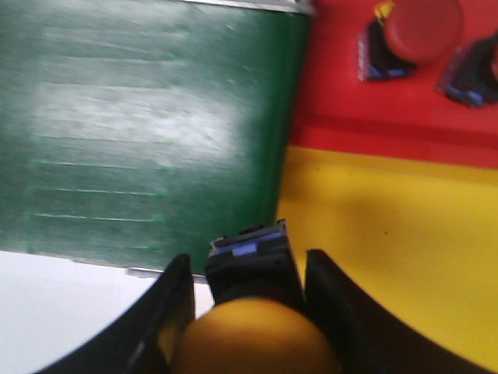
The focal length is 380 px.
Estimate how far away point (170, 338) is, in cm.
8.3
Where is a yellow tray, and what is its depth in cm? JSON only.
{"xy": [408, 227], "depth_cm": 27.3}
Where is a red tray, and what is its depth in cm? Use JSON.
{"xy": [394, 118], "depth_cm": 26.4}
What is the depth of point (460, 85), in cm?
24.9
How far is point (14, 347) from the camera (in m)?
0.298
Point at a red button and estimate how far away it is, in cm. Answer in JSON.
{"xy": [422, 29], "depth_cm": 18.5}
